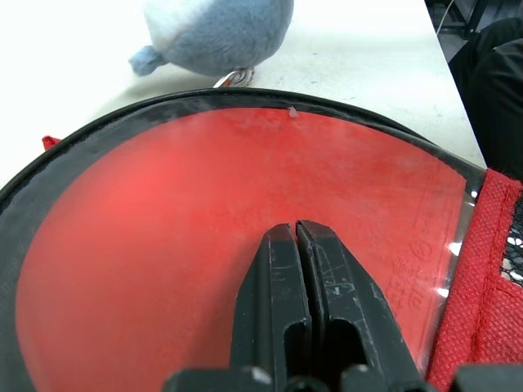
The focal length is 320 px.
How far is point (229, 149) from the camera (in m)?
0.143
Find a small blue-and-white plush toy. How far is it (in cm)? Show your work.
Position in the image: (209, 37)
Edges: (150, 38), (283, 38)
Apparent size = 283 - 150 = 133 px
True size: about 7.4 cm
Depth = focal length * true size / apparent size = 320 * 7.4 / 133 = 17.8 cm
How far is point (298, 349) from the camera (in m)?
0.061
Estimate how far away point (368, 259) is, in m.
0.107
